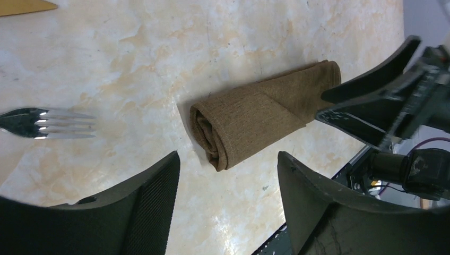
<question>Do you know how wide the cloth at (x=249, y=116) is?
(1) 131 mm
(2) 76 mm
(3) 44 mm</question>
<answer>2</answer>
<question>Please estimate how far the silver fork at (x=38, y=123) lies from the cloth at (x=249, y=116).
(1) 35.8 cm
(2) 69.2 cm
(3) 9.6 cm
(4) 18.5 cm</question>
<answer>4</answer>
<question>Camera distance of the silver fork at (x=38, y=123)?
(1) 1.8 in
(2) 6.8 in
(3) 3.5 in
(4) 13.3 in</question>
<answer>2</answer>
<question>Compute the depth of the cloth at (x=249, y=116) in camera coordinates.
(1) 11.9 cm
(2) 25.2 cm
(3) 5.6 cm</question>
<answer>2</answer>
